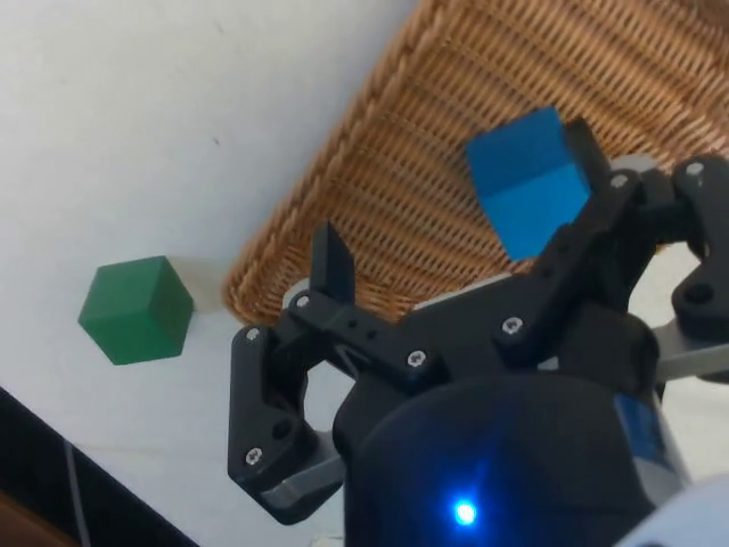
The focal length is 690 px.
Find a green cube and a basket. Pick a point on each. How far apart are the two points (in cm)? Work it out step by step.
Green cube: at (138, 307), depth ≈ 44.1 cm
Basket: at (633, 67), depth ≈ 35.6 cm
Gap in the image plane ≈ 30.7 cm
Depth gap = 44.1 − 35.6 = 8.5 cm
Total distance = √(gap in the image plane² + depth gap²) = √(30.7² + 8.5²) = 31.9 cm
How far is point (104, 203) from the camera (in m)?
0.439
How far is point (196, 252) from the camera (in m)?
0.468
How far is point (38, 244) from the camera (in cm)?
46.6
